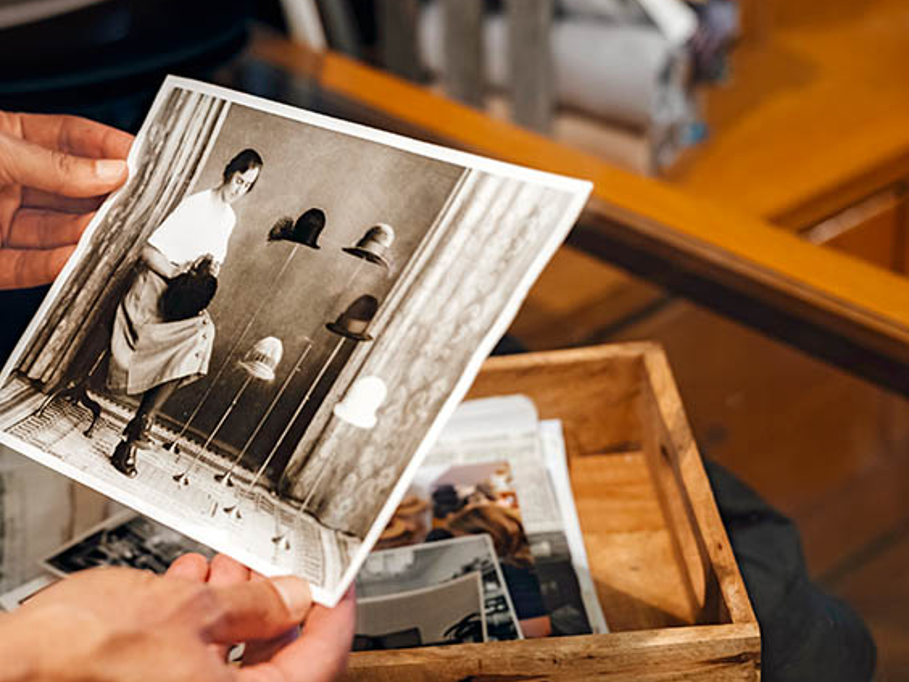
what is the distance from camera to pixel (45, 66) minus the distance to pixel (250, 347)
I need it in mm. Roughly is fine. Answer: 218
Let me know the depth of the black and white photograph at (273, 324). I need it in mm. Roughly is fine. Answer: 671
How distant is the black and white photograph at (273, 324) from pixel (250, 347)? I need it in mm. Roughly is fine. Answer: 12
